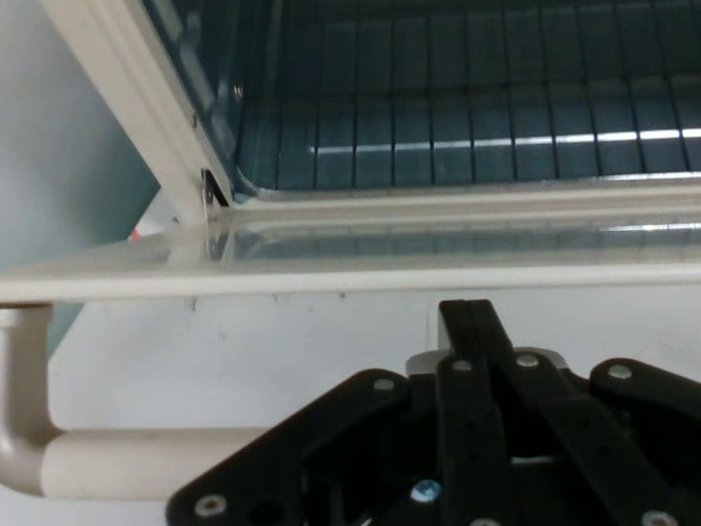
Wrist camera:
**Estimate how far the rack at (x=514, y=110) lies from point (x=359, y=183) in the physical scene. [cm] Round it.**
10 centimetres

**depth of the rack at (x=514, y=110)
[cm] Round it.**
44 centimetres

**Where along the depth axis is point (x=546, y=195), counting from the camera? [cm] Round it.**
41 centimetres

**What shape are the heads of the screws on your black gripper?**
Round

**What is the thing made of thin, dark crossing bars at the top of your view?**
A wire rack

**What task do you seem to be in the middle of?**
Opening or closing an oven door

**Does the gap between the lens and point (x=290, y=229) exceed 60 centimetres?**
no

